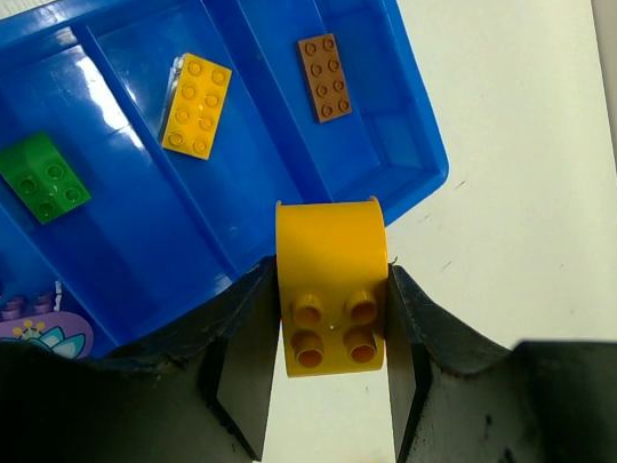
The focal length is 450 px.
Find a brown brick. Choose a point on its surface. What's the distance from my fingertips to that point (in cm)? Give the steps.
Where the fingertips would meet: at (332, 271), depth ≈ 14.9 cm
Brown brick: at (325, 78), depth ≈ 35.1 cm
Ahead = object depth - fingertip depth = 35.1 - 14.9 = 20.2 cm
Right of the fingertips ≈ -1.4 cm
Down from the fingertips ≈ -12.8 cm
Straight-line distance = √(ahead² + right² + down²) = √(20.2² + (-1.4)² + (-12.8)²) = 24.0 cm
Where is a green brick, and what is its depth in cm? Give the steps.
Location: (40, 177)
Edge pixels: (16, 143), (65, 212)
Span in the image = √((65 - 16)² + (212 - 143)²) = 85 px
True span ≈ 4.6 cm
Depth = focal length · true span / span in the image = 450 · 4.6 / 85 = 24.4 cm
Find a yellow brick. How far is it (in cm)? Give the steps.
Location: (197, 105)
Edge pixels: (184, 152), (208, 62)
Span in the image = √((208 - 184)² + (152 - 62)²) = 93 px
True span ≈ 6.1 cm
Depth = focal length · true span / span in the image = 450 · 6.1 / 93 = 29.5 cm
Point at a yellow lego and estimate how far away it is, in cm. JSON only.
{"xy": [330, 286], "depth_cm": 12.8}
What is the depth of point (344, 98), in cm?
36.2
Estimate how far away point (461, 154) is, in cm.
46.2
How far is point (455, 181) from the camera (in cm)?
46.4
